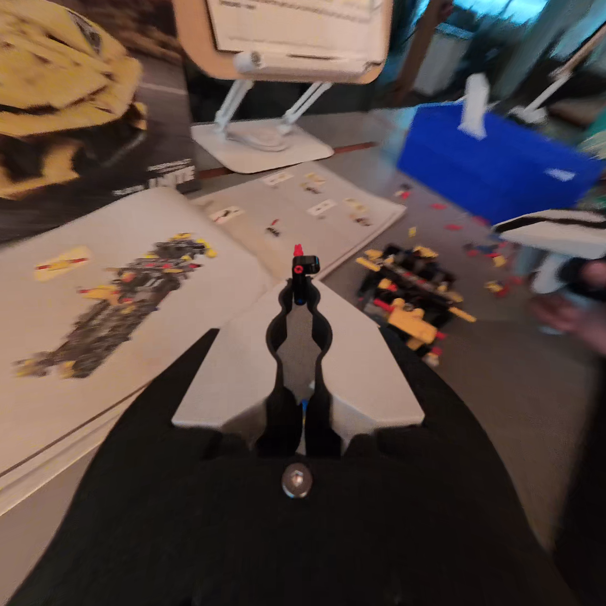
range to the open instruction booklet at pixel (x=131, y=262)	23.6 centimetres
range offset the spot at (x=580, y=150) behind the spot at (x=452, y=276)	58.0 centimetres
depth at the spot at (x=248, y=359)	8.2 centimetres
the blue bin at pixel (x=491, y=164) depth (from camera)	39.2 centimetres
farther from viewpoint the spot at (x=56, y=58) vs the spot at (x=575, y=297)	the spot at (x=575, y=297)
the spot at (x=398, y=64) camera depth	450.2 centimetres
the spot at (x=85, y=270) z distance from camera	22.6 centimetres
